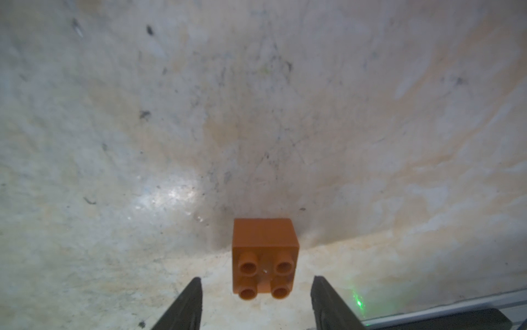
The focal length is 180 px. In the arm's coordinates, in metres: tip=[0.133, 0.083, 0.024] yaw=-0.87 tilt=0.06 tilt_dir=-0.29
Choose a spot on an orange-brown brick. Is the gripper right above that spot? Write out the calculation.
Orange-brown brick: pixel (265, 257)
Going straight down, the gripper lands at: (261, 280)
Gap right in the picture ≈ 0.001 m
Gap up in the picture ≈ 0.016 m
Picture right, in the arm's axes = (cos(yaw), sin(yaw)) = (cos(-0.87), sin(-0.87)) = (0.645, -0.764)
Picture up, in the arm's axes = (-sin(yaw), cos(yaw)) = (0.764, 0.645)
Move = gap right · picture right + gap up · picture up = 0.001 · (0.645, -0.764) + 0.016 · (0.764, 0.645) = (0.013, 0.010) m
New position = tip + move = (0.133, 0.083) + (0.013, 0.010) = (0.146, 0.093) m
Length of the move = √(0.013² + 0.010²) = 0.016 m
Lined up (within 0.02 m)? 0.016 < 0.02, so yes
